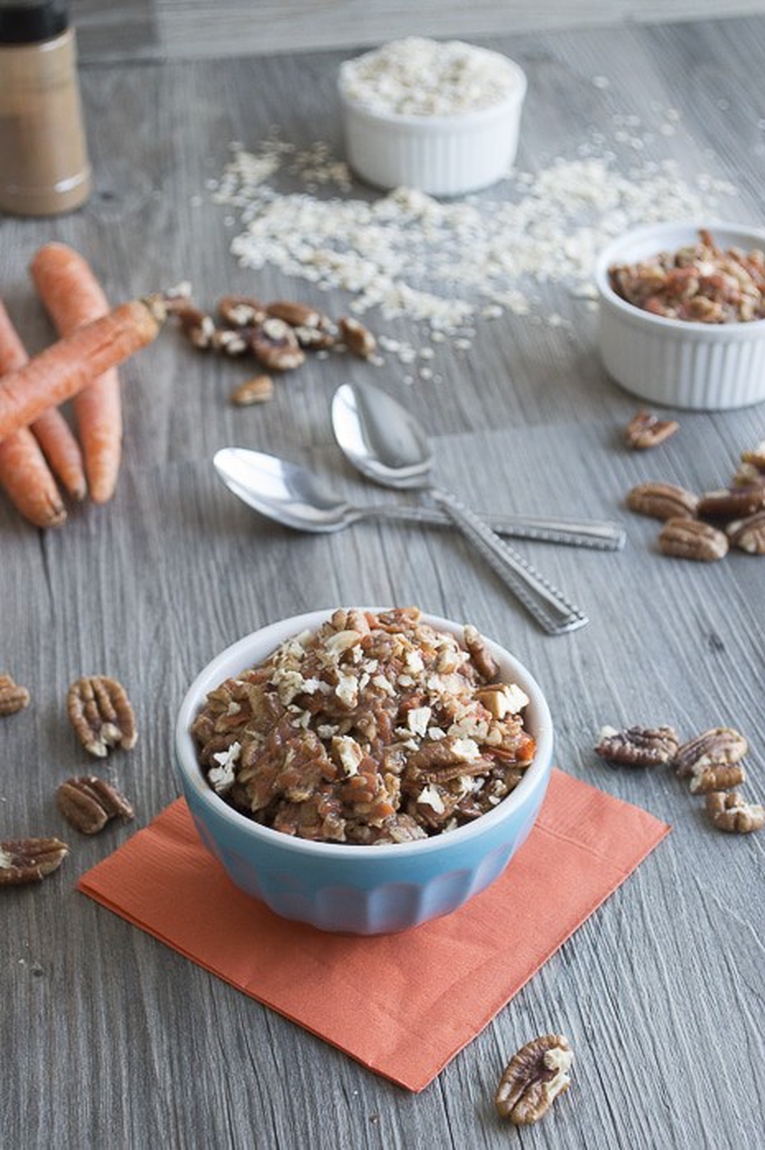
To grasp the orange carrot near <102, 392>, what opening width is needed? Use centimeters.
To fit around the orange carrot near <102, 392>, the fingers should spread 2.8 centimeters.

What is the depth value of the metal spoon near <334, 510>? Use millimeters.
The distance between the lens and the metal spoon near <334, 510> is 875 millimeters.

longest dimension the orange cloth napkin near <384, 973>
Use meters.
At its longest, the orange cloth napkin near <384, 973> measures roughly 0.178 meters.

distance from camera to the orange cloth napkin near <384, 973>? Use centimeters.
The orange cloth napkin near <384, 973> is at a depth of 68.1 centimeters.

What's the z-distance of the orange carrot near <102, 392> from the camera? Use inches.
From where the picture was taken, the orange carrot near <102, 392> is about 37.0 inches away.

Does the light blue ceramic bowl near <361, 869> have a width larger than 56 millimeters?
yes

